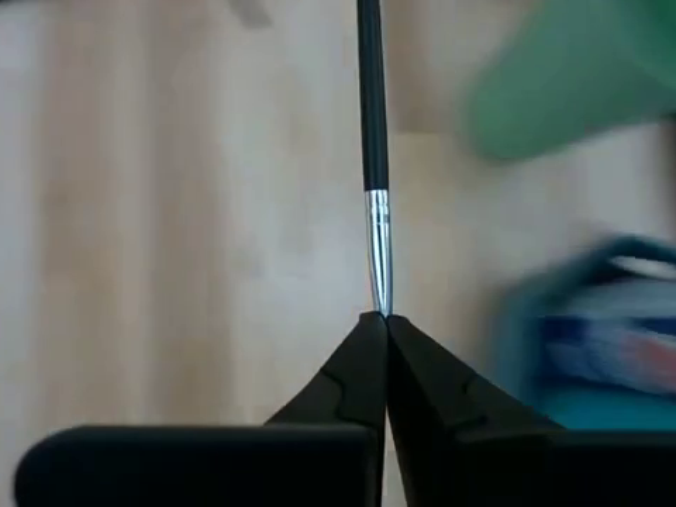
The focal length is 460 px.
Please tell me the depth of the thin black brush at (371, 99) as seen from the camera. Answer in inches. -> It's roughly 4.5 in from the lens.
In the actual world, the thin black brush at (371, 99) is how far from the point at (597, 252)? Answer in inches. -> Just about 5.3 in.
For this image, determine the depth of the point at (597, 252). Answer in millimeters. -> Somewhere near 193 mm.
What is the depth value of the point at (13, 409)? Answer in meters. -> The depth is 0.194 m.
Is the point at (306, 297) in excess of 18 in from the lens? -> No
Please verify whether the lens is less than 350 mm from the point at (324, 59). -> Yes
